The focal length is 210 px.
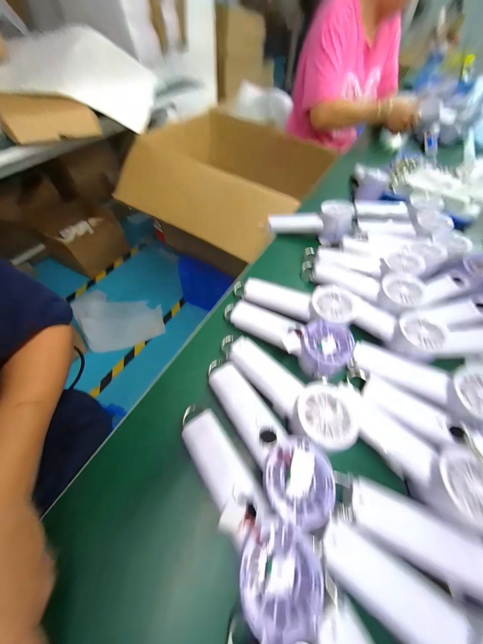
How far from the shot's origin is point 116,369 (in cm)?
100.8

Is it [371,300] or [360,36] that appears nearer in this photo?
[371,300]

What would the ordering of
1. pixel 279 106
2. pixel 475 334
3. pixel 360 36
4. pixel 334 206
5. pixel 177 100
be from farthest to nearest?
pixel 279 106, pixel 177 100, pixel 360 36, pixel 334 206, pixel 475 334

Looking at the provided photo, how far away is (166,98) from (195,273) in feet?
2.586

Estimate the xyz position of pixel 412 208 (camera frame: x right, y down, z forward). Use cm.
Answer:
(37.7, -25.0, 46.5)

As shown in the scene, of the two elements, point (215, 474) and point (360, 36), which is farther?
point (360, 36)

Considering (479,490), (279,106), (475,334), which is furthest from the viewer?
(279,106)

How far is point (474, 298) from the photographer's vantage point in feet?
1.184

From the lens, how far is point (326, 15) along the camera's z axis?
676 mm

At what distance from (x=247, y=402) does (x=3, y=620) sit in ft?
0.767

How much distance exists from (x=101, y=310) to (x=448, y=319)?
1243 millimetres

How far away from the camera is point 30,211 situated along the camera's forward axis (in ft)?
4.560

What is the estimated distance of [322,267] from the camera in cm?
40.7

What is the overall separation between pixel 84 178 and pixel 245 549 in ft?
6.294

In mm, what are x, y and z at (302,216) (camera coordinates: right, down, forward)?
(136, -234, 468)

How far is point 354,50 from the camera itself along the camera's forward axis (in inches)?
30.32

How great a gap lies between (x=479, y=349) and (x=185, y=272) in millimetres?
1276

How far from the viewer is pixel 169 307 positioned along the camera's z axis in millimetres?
1262

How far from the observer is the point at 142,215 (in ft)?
4.870

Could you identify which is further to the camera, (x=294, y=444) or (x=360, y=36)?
(x=360, y=36)

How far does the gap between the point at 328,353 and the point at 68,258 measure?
145.8 cm

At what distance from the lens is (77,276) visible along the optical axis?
48.34 inches

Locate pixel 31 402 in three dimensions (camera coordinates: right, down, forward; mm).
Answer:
(-234, 89, 236)
